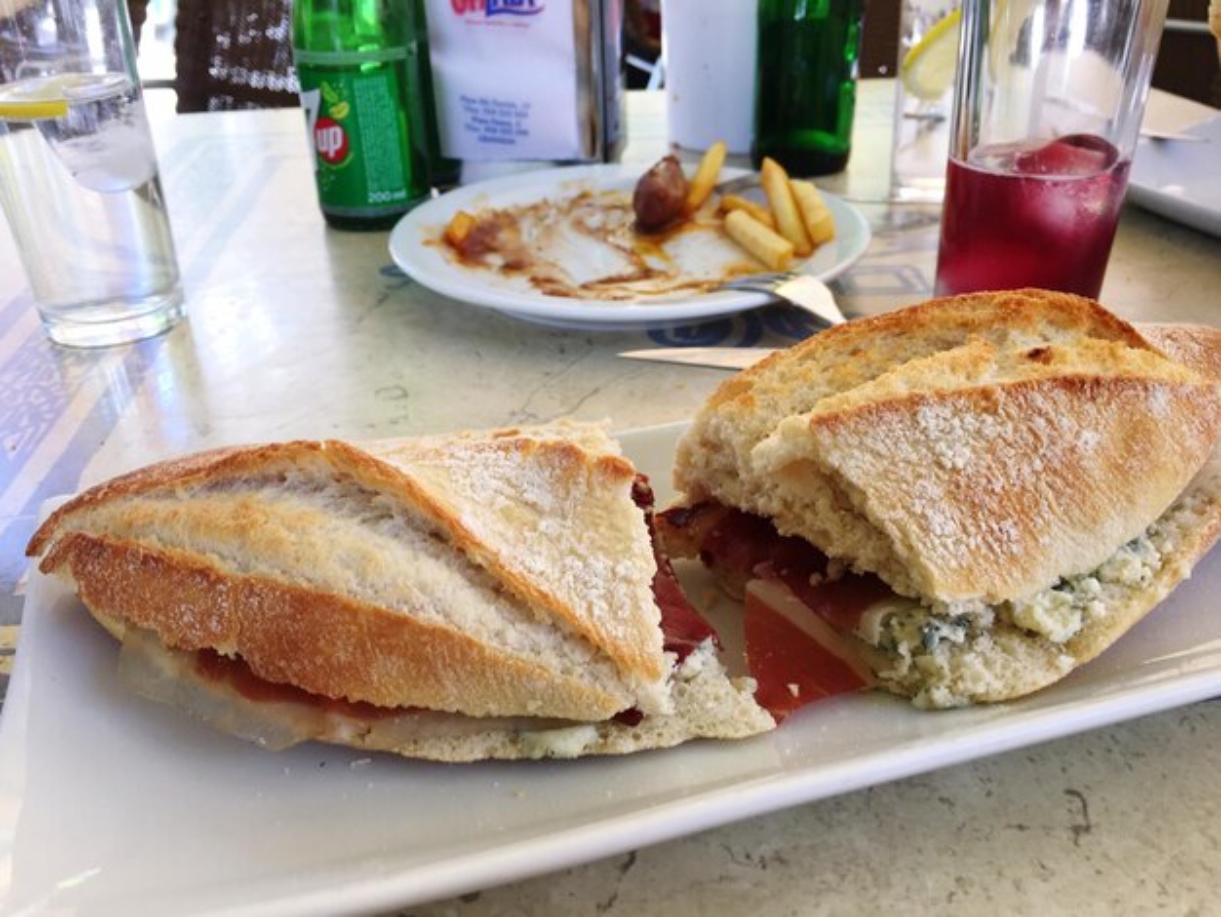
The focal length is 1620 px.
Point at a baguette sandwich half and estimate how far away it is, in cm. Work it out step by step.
Location: (402, 594)
Opposite edges: (34, 547), (712, 635)
Span in the image = sqrt((712 - 34)^2 + (635 - 547)^2) = 684 px
Real span ≈ 15.5 cm
Distance from the camera = focal length * real span / span in the image = 1620 * 15.5 / 684 = 36.7 cm
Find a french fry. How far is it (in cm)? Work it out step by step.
Location: (785, 207)
Opposite edges: (765, 159), (804, 256)
Span in the image = sqrt((804 - 765)^2 + (256 - 159)^2) = 105 px
Real span ≈ 4.0 cm
Distance from the camera = focal length * real span / span in the image = 1620 * 4.0 / 105 = 61.7 cm
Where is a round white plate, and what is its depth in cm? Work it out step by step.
Location: (566, 309)
Opposite edges: (391, 246), (851, 266)
Span in the image = sqrt((851 - 391)^2 + (266 - 246)^2) = 460 px
Real span ≈ 16.6 cm
Distance from the camera = focal length * real span / span in the image = 1620 * 16.6 / 460 = 58.5 cm
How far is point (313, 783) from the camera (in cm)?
35.6
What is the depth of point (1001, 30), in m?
0.528
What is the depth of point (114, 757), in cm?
35.9
